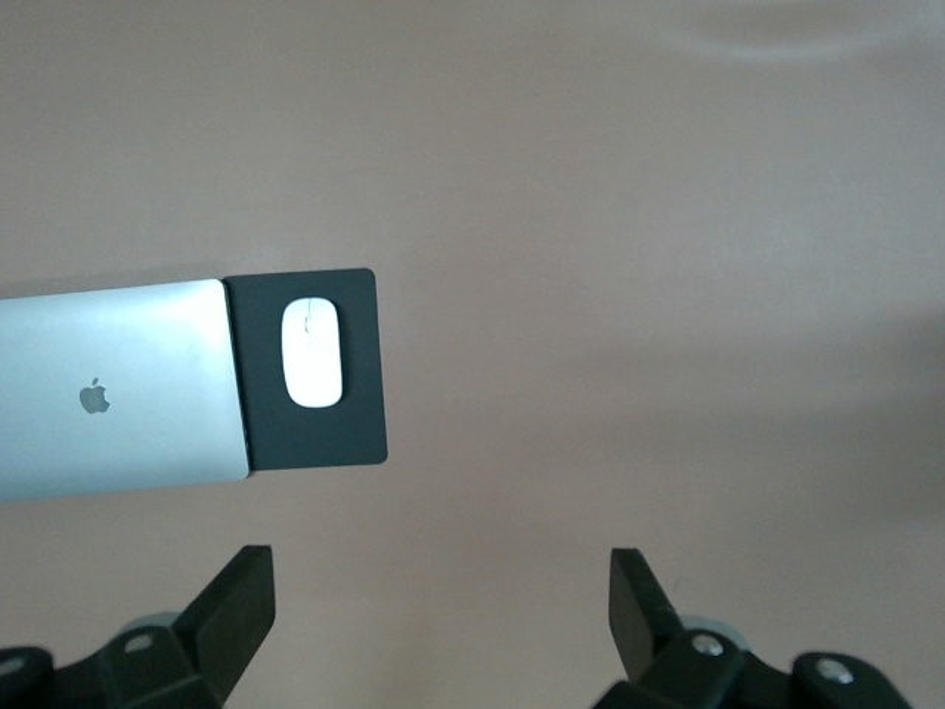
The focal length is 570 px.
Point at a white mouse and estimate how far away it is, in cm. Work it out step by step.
Position in the image: (310, 318)
Edges: (307, 298), (315, 407)
Size in pixels = √((315 − 307)² + (407 − 298)²) = 109 px
Actual size ≈ 11.4 cm
Depth = focal length × actual size ÷ size in pixels = 570 × 11.4 ÷ 109 = 59.6 cm
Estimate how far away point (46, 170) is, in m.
0.581
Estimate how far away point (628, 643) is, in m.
0.129
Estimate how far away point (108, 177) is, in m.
0.583
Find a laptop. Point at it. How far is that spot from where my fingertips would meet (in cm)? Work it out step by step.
Where the fingertips would meet: pixel (441, 577), depth ≈ 16.4 cm
Laptop: pixel (120, 399), depth ≈ 59.5 cm
Forward = object depth − fingertip depth = 59.5 − 16.4 = 43.1 cm
Right of the fingertips ≈ -36.3 cm
Down from the fingertips ≈ -2.2 cm
Straight-line distance = √(forward² + right² + down²) = √(43.1² + (-36.3)² + (-2.2)²) = 56.4 cm
